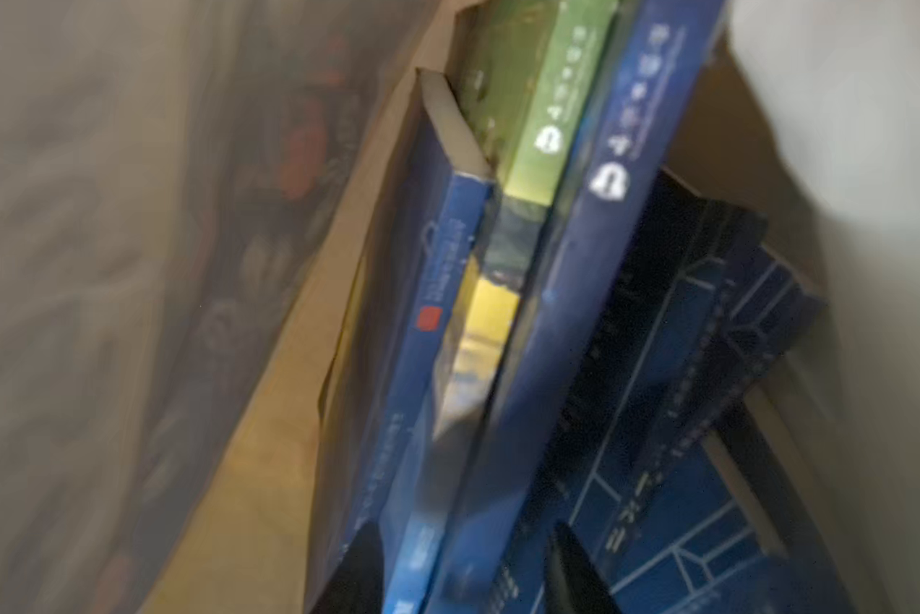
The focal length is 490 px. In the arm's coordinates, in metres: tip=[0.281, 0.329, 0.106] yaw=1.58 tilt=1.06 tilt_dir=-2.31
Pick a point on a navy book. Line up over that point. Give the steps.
Navy book: pixel (620, 200)
Spot straight below the gripper: (465, 546)
Error right in the picture ≈ 0.040 m
Error up in the picture ≈ 0.055 m
Picture right, in the arm's axes = (cos(yaw), sin(yaw)) = (cos(1.58), sin(1.58)) = (-0.009, 1.000)
Picture up, in the arm's axes = (-sin(yaw), cos(yaw)) = (-1.000, -0.009)
Move = error right * picture right + error up * picture up = 0.040 * (-0.009, 1.000) + 0.055 * (-1.000, -0.009) = (-0.055, 0.040) m
Goal = tip + move = (0.281, 0.329) + (-0.055, 0.040) = (0.226, 0.369) m
Distance to move = sqrt((-0.055)^2 + 0.040^2) = 0.068 m
Lined up already (within 0.02 m)? 0.068 >= 0.02, so no
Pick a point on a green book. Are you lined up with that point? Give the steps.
Green book: pixel (553, 65)
Spot straight below the gripper: (465, 546)
Error right in the picture ≈ 0.038 m
Error up in the picture ≈ 0.073 m
Picture right, in the arm's axes = (cos(yaw), sin(yaw)) = (cos(1.58), sin(1.58)) = (-0.009, 1.000)
Picture up, in the arm's axes = (-sin(yaw), cos(yaw)) = (-1.000, -0.009)
Move = error right * picture right + error up * picture up = 0.038 * (-0.009, 1.000) + 0.073 * (-1.000, -0.009) = (-0.073, 0.037) m
Goal = tip + move = (0.281, 0.329) + (-0.073, 0.037) = (0.208, 0.366) m
Distance to move = sqrt((-0.073)^2 + 0.037^2) = 0.082 m
Lined up (within 0.02 m)? 0.082 >= 0.02, so no
